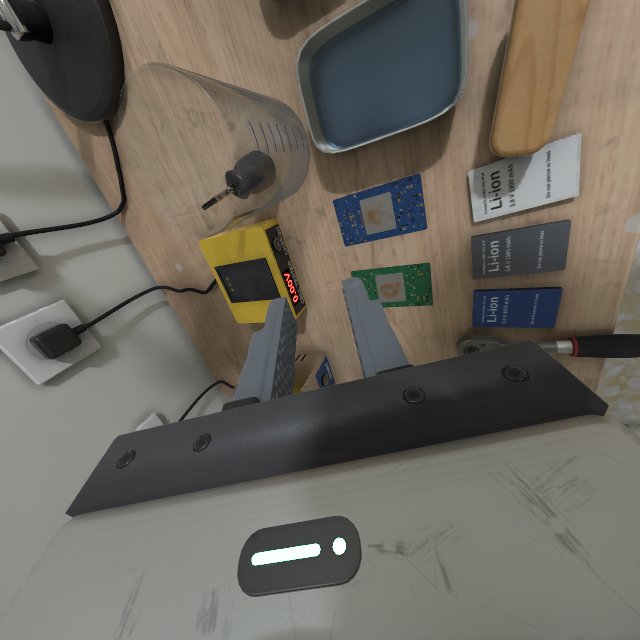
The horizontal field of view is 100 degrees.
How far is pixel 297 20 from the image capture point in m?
0.22

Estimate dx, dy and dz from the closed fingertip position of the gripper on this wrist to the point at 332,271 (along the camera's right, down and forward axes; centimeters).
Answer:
(1.7, -5.1, 18.4)

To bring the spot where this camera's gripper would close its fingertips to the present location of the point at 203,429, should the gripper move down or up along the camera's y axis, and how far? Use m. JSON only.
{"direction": "down", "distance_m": 0.037}

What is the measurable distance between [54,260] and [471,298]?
1.795 feet

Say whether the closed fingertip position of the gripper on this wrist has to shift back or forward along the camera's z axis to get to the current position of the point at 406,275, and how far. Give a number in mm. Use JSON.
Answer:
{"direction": "forward", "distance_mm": 148}

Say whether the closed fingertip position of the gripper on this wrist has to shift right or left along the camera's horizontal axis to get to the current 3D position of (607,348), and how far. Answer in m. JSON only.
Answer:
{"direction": "right", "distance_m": 0.265}

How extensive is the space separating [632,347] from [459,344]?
0.449ft

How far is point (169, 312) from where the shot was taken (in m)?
0.52

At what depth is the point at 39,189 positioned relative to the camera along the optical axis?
1.198ft

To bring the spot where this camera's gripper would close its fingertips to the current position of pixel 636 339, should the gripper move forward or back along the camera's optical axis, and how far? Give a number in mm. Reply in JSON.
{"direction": "forward", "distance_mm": 87}

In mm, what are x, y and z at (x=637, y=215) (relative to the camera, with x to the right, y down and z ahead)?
(246, -81, 207)

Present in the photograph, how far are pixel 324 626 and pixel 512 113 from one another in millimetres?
264

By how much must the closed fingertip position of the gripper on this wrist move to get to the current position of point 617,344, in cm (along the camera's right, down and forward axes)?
(27.1, 3.2, 9.1)

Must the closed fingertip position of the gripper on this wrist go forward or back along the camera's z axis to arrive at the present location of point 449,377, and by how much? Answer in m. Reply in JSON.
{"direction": "back", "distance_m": 0.093}

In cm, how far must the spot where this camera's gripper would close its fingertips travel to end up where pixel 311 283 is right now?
20.9

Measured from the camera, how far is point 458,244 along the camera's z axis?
26.6 centimetres

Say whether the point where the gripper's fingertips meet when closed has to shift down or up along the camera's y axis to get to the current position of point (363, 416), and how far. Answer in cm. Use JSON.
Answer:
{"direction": "down", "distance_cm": 3.0}

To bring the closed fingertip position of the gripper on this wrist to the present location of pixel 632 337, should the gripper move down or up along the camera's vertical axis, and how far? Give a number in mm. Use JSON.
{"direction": "down", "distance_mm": 25}

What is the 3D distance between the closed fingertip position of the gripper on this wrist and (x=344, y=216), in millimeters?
177

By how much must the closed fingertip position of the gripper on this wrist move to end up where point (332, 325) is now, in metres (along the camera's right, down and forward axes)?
(0.019, 0.017, 0.230)
